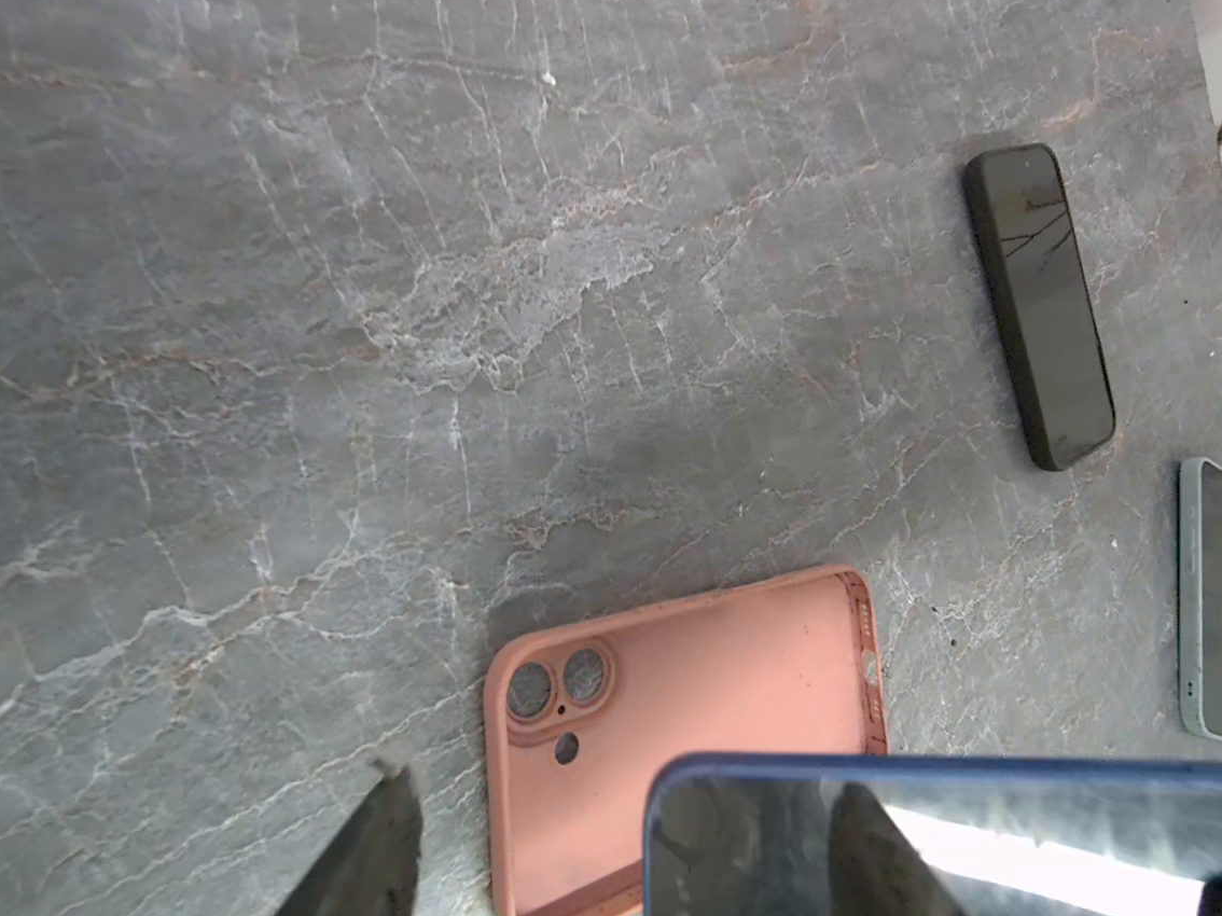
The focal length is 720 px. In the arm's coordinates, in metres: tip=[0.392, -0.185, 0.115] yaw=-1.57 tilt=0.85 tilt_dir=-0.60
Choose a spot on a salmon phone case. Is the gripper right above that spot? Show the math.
Salmon phone case: at (748, 670)
Spot straight below the gripper: (389, 693)
Offset right in the picture ≈ 0.117 m
Offset up in the picture ≈ -0.003 m
Picture right, in the arm's axes = (cos(yaw), sin(yaw)) = (cos(-1.57), sin(-1.57)) = (0.001, -1.000)
Picture up, in the arm's axes = (-sin(yaw), cos(yaw)) = (1.000, 0.001)
Move = offset right × picture right + offset up × picture up = 0.117 × (0.001, -1.000) + (-0.003) × (1.000, 0.001) = (-0.003, -0.117) m
New position = tip + move = (0.392, -0.185) + (-0.003, -0.117) = (0.389, -0.302) m
Length of the move = √((-0.003)² + (-0.117)²) = 0.117 m
Lined up (within 0.02 m)? 0.117 ≥ 0.02, so no
